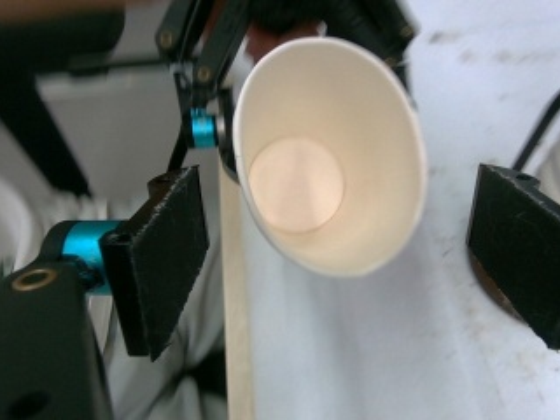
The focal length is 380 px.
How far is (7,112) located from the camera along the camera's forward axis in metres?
0.44

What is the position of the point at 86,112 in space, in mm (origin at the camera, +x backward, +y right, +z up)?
(-1329, -649, 328)

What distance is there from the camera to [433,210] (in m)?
0.28

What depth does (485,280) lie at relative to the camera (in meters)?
0.24

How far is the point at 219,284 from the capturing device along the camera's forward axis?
1.273 ft

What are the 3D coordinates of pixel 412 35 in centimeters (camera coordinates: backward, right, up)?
(-18.1, 6.5, 8.5)

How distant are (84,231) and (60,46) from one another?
37.2 cm

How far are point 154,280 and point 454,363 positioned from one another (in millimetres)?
209

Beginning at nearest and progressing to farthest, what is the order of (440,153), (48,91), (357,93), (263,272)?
1. (357,93)
2. (263,272)
3. (440,153)
4. (48,91)

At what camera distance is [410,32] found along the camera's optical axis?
17.9 cm

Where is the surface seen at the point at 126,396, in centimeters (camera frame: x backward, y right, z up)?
(-32.4, -12.6, -15.5)

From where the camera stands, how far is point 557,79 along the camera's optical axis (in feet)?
1.15

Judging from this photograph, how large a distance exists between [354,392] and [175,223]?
7.09 inches

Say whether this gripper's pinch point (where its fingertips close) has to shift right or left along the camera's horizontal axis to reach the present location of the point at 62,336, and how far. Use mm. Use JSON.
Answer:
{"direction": "left", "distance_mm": 48}

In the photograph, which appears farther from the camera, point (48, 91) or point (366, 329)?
point (48, 91)

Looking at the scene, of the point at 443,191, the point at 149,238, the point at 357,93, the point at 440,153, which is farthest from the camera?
the point at 440,153

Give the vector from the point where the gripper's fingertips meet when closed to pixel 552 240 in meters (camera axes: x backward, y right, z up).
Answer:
(0.037, 0.039, 0.000)

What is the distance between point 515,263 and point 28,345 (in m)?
0.10

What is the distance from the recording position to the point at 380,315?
0.24 metres

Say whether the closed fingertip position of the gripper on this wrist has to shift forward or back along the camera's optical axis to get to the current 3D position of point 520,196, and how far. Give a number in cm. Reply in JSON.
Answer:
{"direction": "back", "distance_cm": 2.7}

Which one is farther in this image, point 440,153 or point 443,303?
point 440,153

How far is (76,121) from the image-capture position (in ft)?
4.30

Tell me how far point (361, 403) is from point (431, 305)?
0.08 meters

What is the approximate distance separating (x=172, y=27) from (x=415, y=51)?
304 mm

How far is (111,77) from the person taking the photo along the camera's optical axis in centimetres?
142.7

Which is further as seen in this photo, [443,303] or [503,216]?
[443,303]

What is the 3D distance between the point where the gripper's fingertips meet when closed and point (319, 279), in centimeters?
15.8
